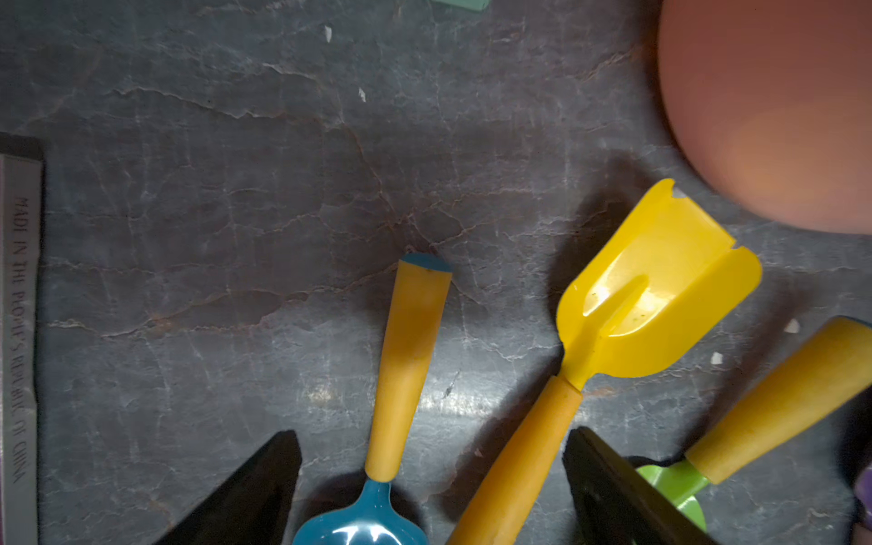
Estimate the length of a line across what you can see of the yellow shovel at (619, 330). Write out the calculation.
Real size ≈ 16.2 cm
Edge pixels: (485, 478), (716, 223)
Apparent size = √((716 − 485)² + (478 − 223)²) = 344 px
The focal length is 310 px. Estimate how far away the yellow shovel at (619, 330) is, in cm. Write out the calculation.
Distance from the camera = focal length × real size / apparent size = 310 × 16.2 / 344 = 14.6 cm
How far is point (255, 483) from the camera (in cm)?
7.3
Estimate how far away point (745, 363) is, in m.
0.177
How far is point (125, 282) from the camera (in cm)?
14.5
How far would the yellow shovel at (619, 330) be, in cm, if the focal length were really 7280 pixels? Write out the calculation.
Distance from the camera = focal length × real size / apparent size = 7280 × 16.2 / 344 = 342.8 cm
